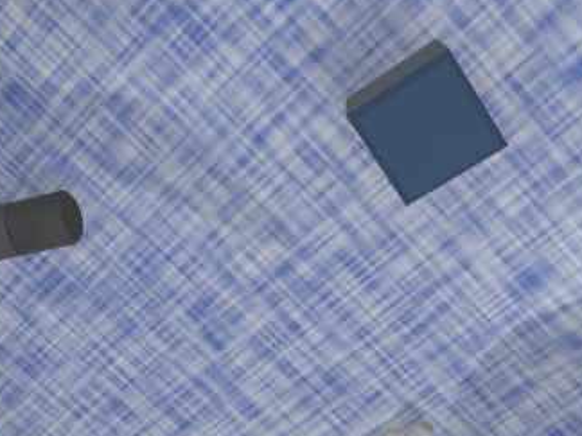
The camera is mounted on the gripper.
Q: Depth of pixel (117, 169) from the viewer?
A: around 165 mm
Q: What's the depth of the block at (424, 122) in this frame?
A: around 136 mm
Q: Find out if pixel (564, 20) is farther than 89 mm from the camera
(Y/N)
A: Y
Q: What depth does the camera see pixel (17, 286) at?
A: around 177 mm
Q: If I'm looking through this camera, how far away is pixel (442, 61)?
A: around 132 mm
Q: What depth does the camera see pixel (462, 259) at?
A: around 167 mm
